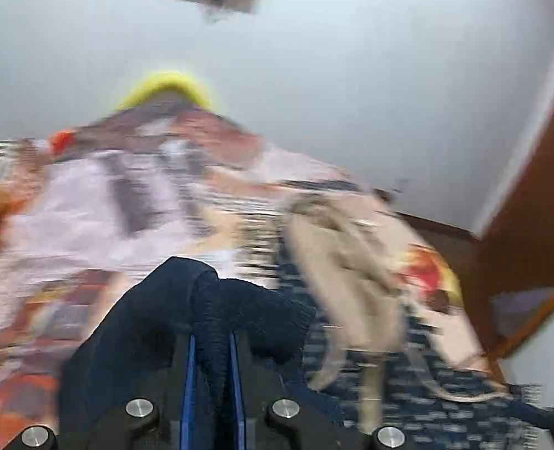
<question>Camera distance of the surface at [494, 170], in meters? Leave out the unit.</question>
<answer>1.94</answer>
<question>Camera distance of the surface at [354, 84], in meters? Leave out the unit.</question>
<answer>1.45</answer>
<question>Camera distance of the surface at [109, 208], in meters? Leave out the unit.</question>
<answer>0.48</answer>
<question>Camera distance of the surface at [276, 59], in meters? Leave out the unit.</question>
<answer>1.32</answer>
